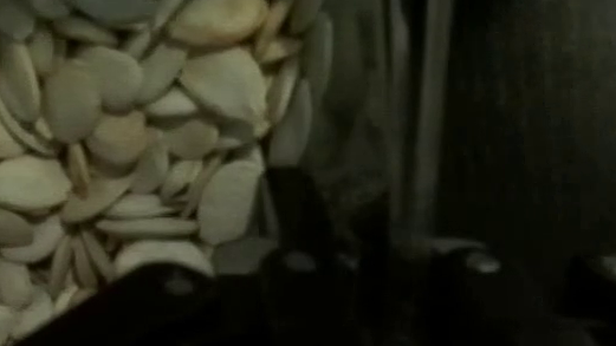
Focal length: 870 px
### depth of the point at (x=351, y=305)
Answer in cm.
The camera sees the point at (x=351, y=305) at a depth of 11.8 centimetres.

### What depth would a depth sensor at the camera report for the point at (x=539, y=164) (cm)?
The photo places the point at (x=539, y=164) at a depth of 23.6 centimetres.

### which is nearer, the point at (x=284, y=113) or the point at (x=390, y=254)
Looking at the point at (x=284, y=113) and the point at (x=390, y=254), the camera sits closer to the point at (x=390, y=254).

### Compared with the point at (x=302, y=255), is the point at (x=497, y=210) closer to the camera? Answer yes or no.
no

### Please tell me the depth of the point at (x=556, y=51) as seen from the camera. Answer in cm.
The depth of the point at (x=556, y=51) is 22.7 centimetres.

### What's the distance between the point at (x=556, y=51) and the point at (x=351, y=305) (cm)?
The 3D distance between the point at (x=556, y=51) and the point at (x=351, y=305) comes to 13.1 centimetres.

